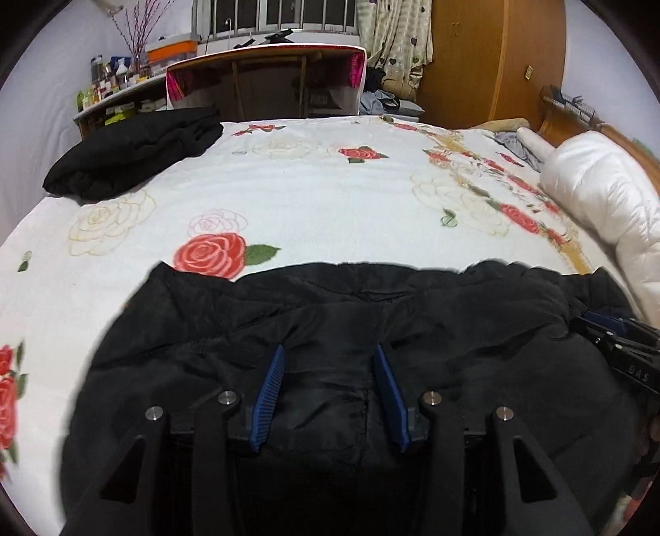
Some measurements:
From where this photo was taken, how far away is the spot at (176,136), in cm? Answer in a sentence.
From the viewpoint of this photo, the spot at (176,136) is 41.4cm away.
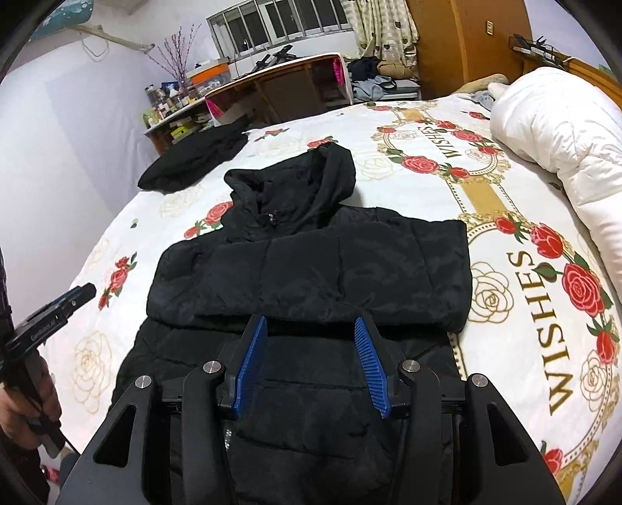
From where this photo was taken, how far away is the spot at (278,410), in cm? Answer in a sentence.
From the viewpoint of this photo, the spot at (278,410) is 20.8cm away.
